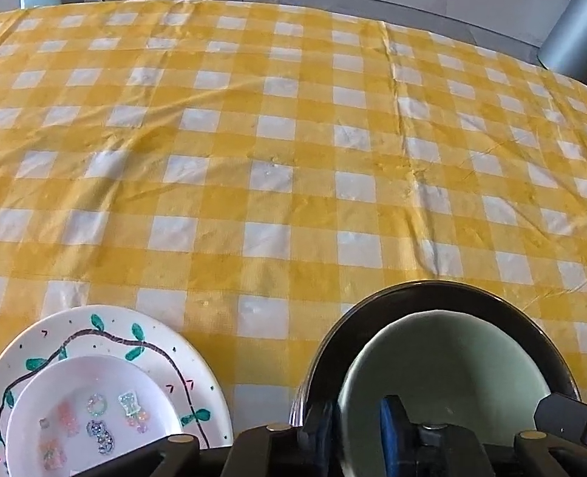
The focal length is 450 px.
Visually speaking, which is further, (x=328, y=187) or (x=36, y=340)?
(x=328, y=187)

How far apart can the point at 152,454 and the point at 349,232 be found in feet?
0.792

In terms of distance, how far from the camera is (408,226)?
0.322 meters

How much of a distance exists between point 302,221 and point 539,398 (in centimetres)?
19.7

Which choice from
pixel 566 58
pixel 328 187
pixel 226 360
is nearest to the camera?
pixel 226 360

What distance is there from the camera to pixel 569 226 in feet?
1.170

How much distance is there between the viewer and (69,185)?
0.302 metres

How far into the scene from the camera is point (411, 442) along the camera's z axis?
3.88 inches

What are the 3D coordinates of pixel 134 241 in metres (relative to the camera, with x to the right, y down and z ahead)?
(-0.104, 0.000, 0.283)

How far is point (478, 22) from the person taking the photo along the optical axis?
142.2 cm

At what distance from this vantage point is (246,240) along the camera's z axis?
29.5 centimetres

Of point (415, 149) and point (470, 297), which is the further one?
point (415, 149)

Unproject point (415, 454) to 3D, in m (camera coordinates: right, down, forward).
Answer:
(0.027, 0.050, 0.093)

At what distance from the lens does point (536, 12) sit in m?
1.347

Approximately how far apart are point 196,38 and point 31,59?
6.95 inches

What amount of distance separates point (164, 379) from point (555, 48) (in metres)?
1.660

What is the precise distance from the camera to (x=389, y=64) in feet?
1.449
